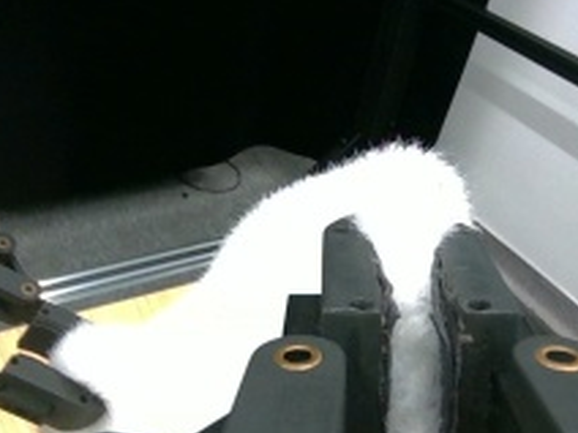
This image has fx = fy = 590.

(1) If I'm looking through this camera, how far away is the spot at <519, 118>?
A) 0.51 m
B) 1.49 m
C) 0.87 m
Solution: B) 1.49 m
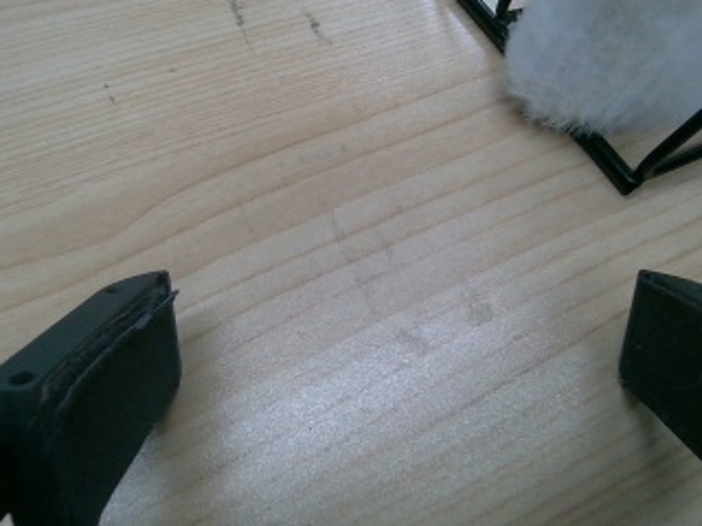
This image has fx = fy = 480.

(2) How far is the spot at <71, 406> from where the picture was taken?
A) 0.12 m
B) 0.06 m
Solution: B) 0.06 m
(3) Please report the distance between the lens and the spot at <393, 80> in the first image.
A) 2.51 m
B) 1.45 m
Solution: B) 1.45 m
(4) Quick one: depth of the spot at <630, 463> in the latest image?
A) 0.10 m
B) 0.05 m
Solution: A) 0.10 m
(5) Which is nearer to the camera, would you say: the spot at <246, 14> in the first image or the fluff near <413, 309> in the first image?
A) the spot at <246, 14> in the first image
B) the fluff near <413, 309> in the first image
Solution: B) the fluff near <413, 309> in the first image
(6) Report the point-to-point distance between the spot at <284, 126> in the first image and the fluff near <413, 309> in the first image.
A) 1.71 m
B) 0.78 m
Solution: A) 1.71 m
